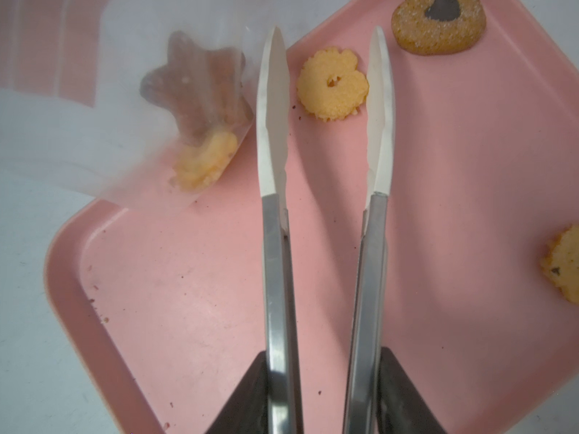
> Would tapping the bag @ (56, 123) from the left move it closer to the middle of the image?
yes
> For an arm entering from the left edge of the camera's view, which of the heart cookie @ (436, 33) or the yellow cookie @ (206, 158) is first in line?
the yellow cookie
